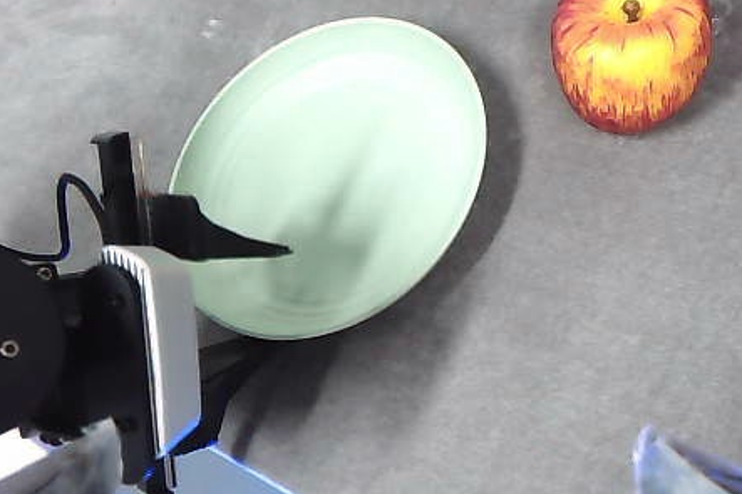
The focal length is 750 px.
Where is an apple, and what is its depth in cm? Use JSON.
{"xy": [632, 22], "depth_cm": 32.6}
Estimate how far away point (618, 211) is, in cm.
36.5
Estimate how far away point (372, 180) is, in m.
0.432
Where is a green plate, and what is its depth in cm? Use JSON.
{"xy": [339, 151], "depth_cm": 45.0}
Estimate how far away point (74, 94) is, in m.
0.575
